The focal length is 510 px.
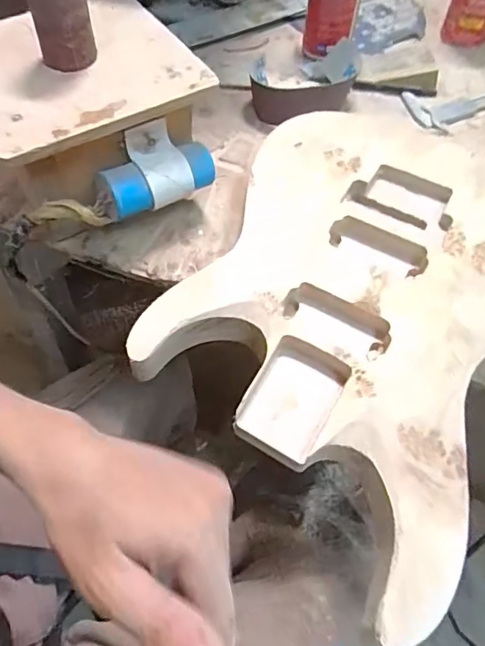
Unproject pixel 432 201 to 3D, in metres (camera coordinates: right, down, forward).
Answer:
(0.177, -0.116, 0.484)

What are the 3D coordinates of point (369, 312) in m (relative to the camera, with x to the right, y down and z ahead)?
(0.099, -0.010, 0.409)

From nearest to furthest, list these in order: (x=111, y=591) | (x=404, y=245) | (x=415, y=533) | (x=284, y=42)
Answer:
(x=111, y=591), (x=415, y=533), (x=404, y=245), (x=284, y=42)

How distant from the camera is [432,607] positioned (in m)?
0.31

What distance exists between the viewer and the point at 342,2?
1.963 feet

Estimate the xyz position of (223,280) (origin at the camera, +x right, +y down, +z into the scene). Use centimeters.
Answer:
(-1.7, -3.6, 41.7)

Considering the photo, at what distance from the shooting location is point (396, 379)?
0.38 metres

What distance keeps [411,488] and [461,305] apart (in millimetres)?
154

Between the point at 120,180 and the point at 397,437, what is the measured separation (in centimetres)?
30.2

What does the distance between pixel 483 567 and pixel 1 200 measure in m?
0.96

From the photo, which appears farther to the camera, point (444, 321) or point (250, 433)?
point (444, 321)

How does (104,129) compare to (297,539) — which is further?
(297,539)

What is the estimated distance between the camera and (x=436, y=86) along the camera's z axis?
2.094ft

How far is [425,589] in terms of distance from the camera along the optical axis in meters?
0.32

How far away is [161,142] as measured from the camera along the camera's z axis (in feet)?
1.48

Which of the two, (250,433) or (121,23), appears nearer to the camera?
(250,433)

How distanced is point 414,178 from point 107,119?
296 millimetres

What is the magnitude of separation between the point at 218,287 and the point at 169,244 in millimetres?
106

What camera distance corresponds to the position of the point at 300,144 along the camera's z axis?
515 millimetres

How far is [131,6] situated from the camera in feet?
1.56

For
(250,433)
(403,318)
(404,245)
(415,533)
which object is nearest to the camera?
(415,533)

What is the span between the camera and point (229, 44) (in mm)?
683

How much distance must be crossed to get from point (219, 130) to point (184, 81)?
164mm
